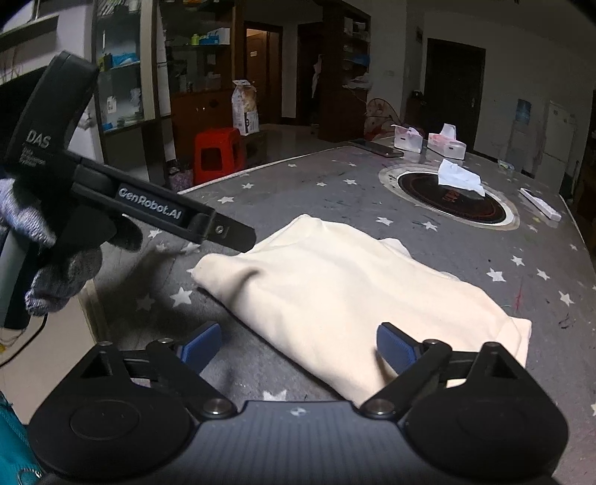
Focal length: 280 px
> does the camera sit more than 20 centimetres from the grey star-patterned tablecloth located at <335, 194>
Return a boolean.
true
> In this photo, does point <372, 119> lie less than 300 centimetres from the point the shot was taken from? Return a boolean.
false
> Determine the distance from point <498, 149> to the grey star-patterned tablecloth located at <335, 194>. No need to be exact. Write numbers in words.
four hundred seventy-nine centimetres
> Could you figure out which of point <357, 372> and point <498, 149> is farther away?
point <498, 149>
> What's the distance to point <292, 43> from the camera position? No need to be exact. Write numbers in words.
three hundred ninety-four centimetres
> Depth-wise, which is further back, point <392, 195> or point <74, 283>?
point <392, 195>
